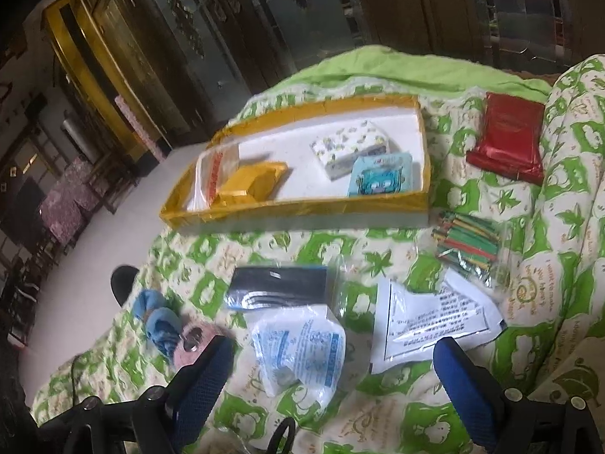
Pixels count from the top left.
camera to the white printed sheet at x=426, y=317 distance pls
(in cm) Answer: approx. 14.7 centimeters
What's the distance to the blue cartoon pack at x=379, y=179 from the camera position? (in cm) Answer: approx. 21.7 centimeters
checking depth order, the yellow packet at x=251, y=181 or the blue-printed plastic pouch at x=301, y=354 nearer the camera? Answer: the blue-printed plastic pouch
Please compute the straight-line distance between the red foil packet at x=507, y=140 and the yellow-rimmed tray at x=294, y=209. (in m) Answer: approx. 0.219 meters
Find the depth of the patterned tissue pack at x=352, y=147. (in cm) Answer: approx. 24.3 centimeters
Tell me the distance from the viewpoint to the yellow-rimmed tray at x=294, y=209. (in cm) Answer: approx. 20.2 centimeters
